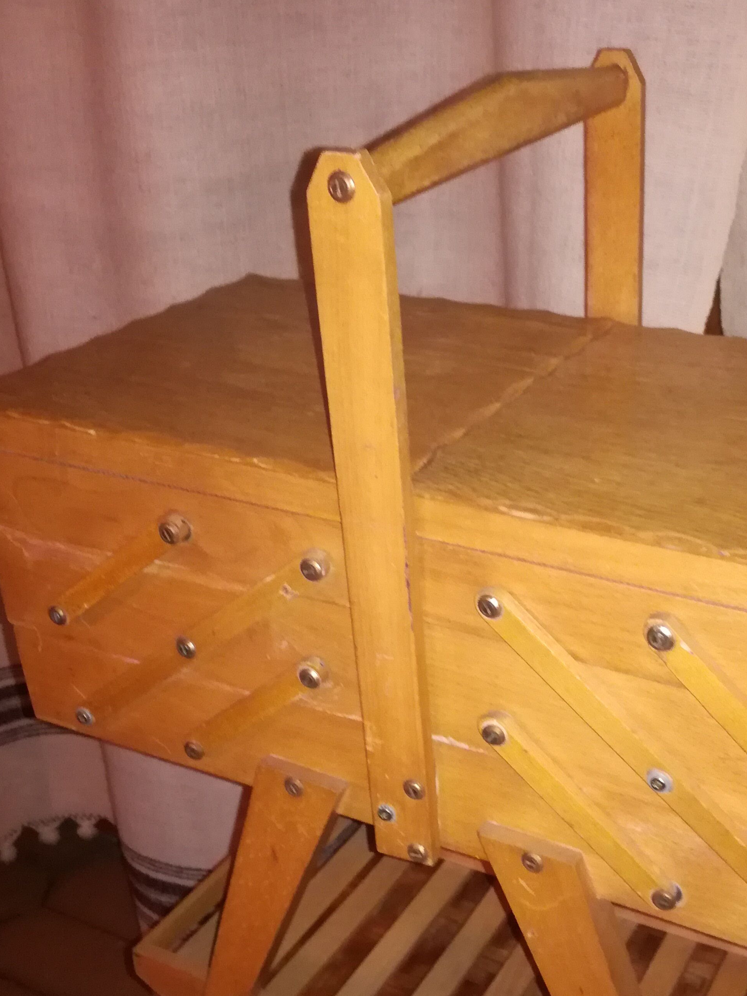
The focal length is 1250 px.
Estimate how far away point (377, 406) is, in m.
0.533
